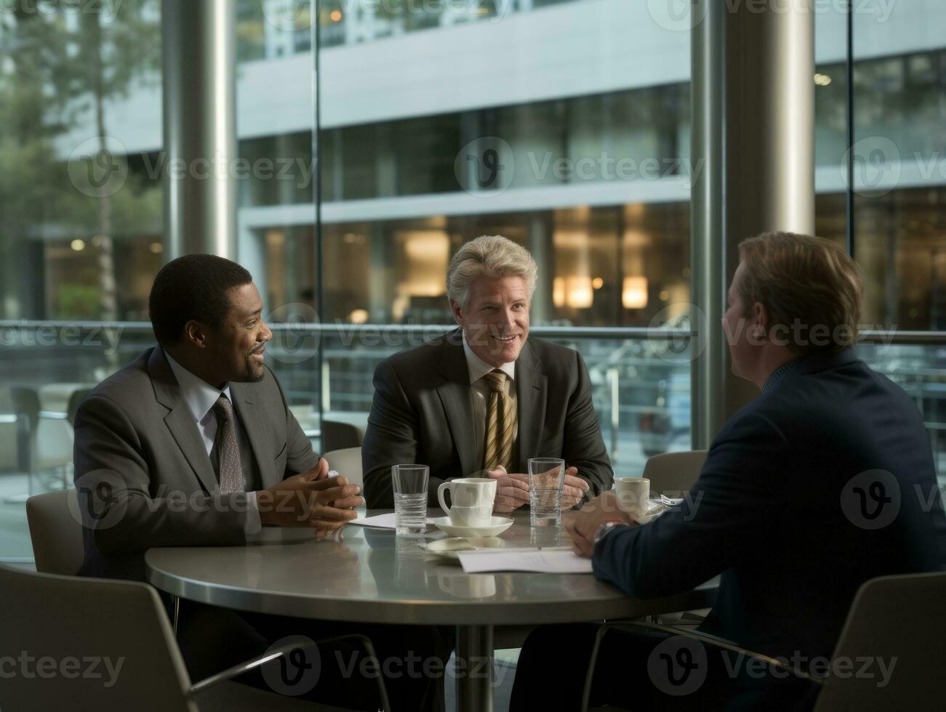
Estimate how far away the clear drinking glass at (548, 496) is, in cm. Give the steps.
Endpoints: (545, 457), (545, 526)
Physical size ≈ 15.1 cm
Size in the image = 526 − 457 = 69 px
Focal length ≈ 960 px
Depth = focal length × physical size / size in the image = 960 × 15.1 / 69 = 210.1 cm
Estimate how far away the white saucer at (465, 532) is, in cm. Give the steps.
Endpoints: (429, 523), (513, 523)
Physical size ≈ 17.0 cm
Size in the image = 513 − 429 = 84 px
Depth = focal length × physical size / size in the image = 960 × 17.0 / 84 = 194.3 cm
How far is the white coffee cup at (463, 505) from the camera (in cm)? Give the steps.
Endpoints: (437, 497), (495, 497)
Physical size ≈ 11.7 cm
Size in the image = 495 − 437 = 58 px
Depth = focal length × physical size / size in the image = 960 × 11.7 / 58 = 193.7 cm
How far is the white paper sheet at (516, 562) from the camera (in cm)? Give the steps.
Endpoints: (459, 561), (591, 561)
Physical size ≈ 24.0 cm
Size in the image = 591 − 459 = 132 px
Depth = focal length × physical size / size in the image = 960 × 24.0 / 132 = 174.5 cm
